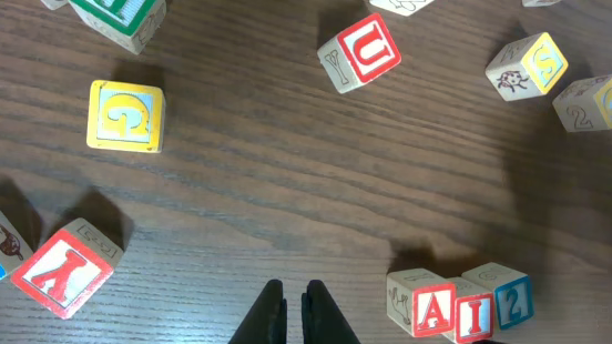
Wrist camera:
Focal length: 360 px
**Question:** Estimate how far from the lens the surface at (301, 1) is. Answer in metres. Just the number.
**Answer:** 0.213

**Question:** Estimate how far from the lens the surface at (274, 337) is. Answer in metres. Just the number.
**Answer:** 0.071

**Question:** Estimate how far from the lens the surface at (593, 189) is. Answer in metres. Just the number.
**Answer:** 0.299

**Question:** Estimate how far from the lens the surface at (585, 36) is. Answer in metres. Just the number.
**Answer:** 0.289

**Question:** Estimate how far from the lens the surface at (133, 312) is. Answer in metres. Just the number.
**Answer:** 0.190

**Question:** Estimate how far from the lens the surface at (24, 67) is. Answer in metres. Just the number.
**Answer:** 0.169

